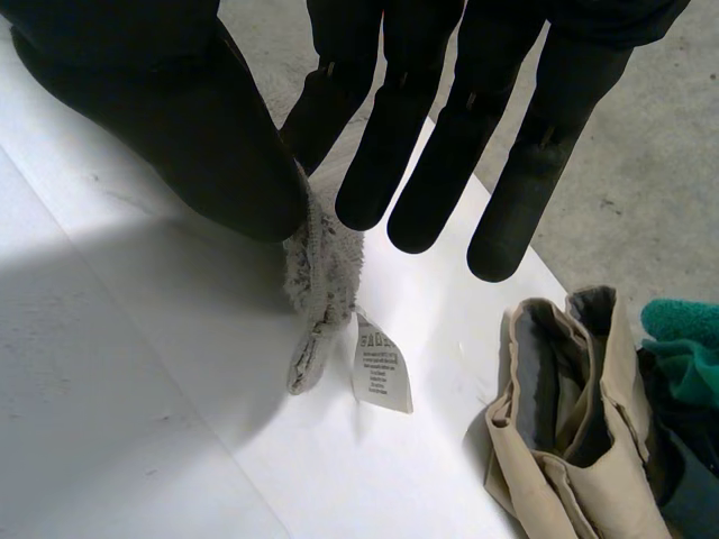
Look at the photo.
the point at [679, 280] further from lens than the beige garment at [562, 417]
yes
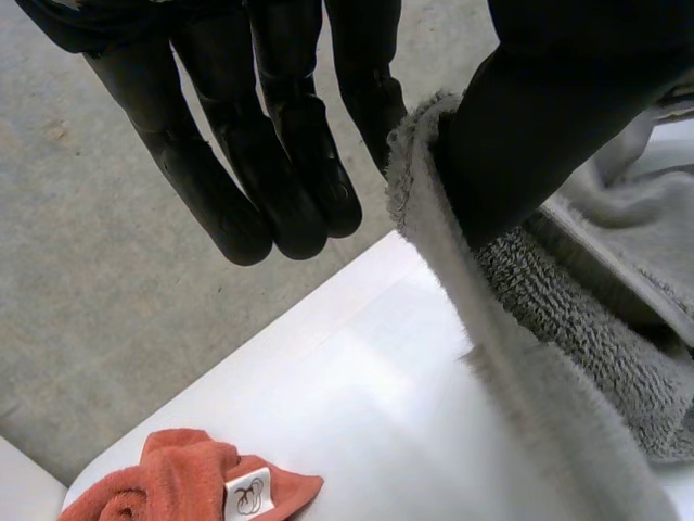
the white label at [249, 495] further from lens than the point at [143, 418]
no
